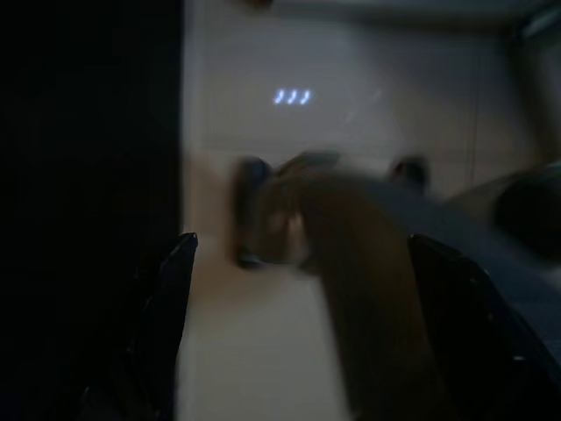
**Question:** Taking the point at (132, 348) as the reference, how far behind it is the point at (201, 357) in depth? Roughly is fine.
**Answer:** Something like 56cm.

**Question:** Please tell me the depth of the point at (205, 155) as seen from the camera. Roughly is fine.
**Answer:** It's 58cm away.

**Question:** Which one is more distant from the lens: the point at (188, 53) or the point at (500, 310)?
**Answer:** The point at (188, 53).

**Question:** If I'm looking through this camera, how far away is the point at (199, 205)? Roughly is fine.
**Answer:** Close to 59cm.

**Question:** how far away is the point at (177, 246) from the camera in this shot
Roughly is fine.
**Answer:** Its depth is about 9cm.

